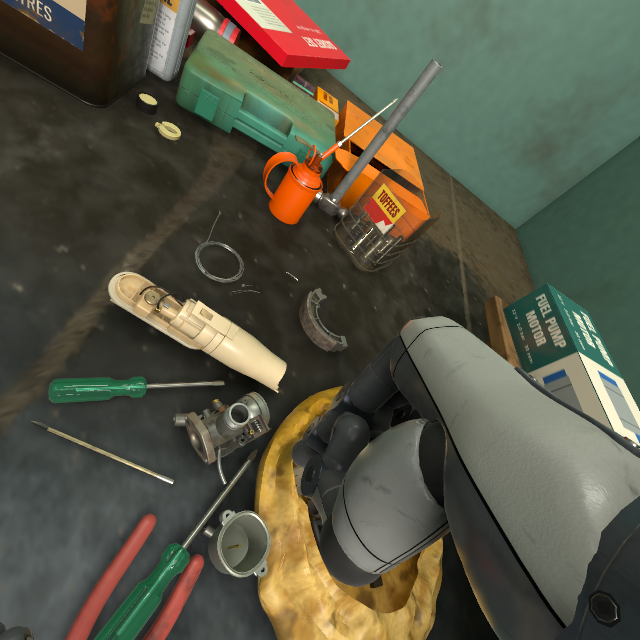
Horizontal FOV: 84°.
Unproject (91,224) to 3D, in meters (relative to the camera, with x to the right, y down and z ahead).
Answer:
(-0.270, -0.113, 0.421)

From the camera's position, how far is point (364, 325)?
0.60m

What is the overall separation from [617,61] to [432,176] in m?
0.56

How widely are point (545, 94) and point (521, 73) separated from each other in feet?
0.34

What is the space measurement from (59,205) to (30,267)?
3.75 inches

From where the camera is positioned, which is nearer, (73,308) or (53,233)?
(73,308)

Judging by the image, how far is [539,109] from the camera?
1.13m

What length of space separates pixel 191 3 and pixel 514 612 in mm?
788

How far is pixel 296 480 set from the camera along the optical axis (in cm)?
36.6

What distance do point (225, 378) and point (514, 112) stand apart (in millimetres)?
1278

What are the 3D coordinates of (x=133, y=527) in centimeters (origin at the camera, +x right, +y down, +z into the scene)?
(-15.6, 17.4, 29.8)

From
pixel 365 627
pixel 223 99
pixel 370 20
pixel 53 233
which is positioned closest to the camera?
pixel 365 627

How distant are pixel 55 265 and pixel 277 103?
51.0 centimetres

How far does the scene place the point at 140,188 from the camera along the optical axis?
0.49 metres

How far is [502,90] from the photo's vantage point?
1116mm

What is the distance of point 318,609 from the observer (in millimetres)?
305

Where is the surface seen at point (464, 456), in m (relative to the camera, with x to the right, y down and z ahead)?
(0.032, 0.030, 0.079)

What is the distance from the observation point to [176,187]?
528mm

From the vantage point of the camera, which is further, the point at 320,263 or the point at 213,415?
the point at 320,263

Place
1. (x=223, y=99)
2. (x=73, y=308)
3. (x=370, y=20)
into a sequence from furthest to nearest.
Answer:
(x=370, y=20) > (x=223, y=99) > (x=73, y=308)

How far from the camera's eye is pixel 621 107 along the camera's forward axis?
3.567 ft

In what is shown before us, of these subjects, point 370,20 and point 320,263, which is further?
point 370,20

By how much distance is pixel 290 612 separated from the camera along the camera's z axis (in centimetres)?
30.4
